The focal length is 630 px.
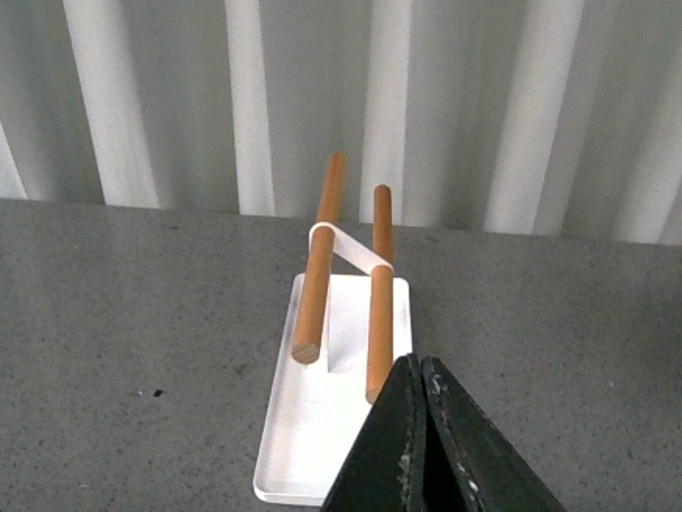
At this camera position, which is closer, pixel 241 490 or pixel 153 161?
pixel 241 490

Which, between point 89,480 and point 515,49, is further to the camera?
point 515,49

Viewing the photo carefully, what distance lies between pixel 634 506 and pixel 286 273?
0.36 metres

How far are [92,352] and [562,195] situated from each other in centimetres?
51.0

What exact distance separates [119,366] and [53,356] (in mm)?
57

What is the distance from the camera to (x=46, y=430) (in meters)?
0.45

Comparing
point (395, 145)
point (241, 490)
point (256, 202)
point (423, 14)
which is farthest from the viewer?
point (256, 202)

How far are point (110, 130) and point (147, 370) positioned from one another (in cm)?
29.8

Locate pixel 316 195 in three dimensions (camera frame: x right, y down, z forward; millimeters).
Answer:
(-29, -71, 735)

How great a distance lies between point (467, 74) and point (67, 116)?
445mm

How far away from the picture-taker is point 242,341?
53.4 centimetres

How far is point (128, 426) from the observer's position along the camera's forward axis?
452mm

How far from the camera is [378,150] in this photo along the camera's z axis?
672 millimetres

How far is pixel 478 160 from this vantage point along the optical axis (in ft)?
2.31

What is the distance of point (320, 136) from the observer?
0.69 m

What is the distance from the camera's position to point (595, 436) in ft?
1.49

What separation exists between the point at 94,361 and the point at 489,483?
0.49m

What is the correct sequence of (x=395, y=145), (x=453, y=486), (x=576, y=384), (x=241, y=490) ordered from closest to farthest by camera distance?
(x=453, y=486) → (x=241, y=490) → (x=576, y=384) → (x=395, y=145)

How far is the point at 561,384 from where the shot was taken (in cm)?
49.9

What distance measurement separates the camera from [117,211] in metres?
0.73

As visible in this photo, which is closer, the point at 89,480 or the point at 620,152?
the point at 89,480

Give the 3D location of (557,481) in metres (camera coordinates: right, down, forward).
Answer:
(0.147, 0.153, 0.419)

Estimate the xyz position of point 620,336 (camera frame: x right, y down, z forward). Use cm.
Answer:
(25.1, 7.2, 55.4)
